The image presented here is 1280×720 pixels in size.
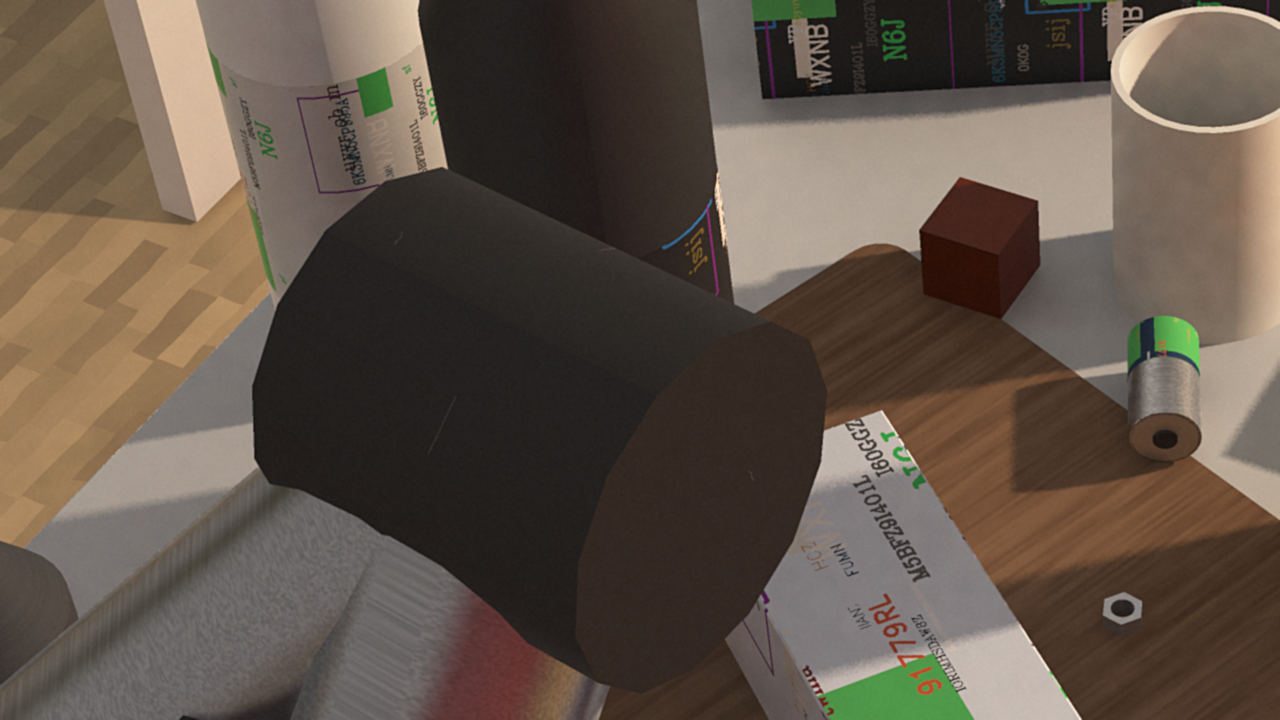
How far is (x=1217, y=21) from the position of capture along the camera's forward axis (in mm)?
1196

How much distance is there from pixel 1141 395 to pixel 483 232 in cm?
42.2

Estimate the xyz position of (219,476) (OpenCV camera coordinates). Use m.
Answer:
(-0.158, 0.044, 1.224)

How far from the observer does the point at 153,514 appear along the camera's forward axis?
121.4cm

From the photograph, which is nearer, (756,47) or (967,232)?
(967,232)

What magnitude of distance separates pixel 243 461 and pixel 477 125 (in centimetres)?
25.6

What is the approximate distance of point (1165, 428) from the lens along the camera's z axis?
3.812 ft

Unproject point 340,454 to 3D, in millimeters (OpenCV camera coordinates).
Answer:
(-74, 23, 805)

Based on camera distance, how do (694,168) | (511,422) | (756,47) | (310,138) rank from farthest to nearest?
1. (756,47)
2. (310,138)
3. (694,168)
4. (511,422)

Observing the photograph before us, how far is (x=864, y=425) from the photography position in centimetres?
110.8

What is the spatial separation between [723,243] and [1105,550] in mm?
181

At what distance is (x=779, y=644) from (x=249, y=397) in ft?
0.958

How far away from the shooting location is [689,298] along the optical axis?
79.4 centimetres

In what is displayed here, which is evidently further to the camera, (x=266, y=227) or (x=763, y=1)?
(x=763, y=1)

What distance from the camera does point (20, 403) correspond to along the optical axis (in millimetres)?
2218

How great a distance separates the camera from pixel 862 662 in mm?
1033

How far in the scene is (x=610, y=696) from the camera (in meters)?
1.124
